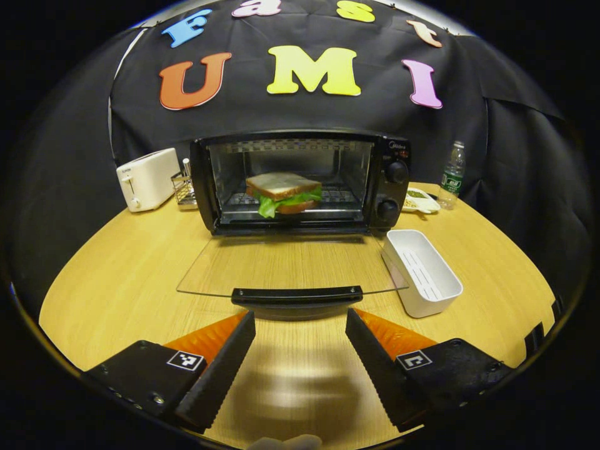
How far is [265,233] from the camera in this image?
1.104 feet

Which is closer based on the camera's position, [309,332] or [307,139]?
[309,332]

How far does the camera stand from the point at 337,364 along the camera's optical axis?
0.157 m

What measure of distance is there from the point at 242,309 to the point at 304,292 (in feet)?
0.299

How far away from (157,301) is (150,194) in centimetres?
36.9

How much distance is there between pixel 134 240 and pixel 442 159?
1158 millimetres

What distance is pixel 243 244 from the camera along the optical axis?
0.341 meters

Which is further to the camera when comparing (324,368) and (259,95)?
(259,95)

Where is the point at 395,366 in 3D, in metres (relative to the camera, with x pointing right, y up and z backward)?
(0.044, -0.074, -0.062)

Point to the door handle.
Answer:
(297, 295)

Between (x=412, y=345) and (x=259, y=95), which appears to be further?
(x=259, y=95)

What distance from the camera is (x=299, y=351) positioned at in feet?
0.569

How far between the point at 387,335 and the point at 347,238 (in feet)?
0.869

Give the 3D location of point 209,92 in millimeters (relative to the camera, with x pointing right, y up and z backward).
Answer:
(-344, 573, -535)

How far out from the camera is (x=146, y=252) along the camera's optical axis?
1.017ft

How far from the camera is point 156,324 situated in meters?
0.183

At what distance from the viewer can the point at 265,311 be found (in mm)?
202

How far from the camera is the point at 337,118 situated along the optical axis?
0.623 metres
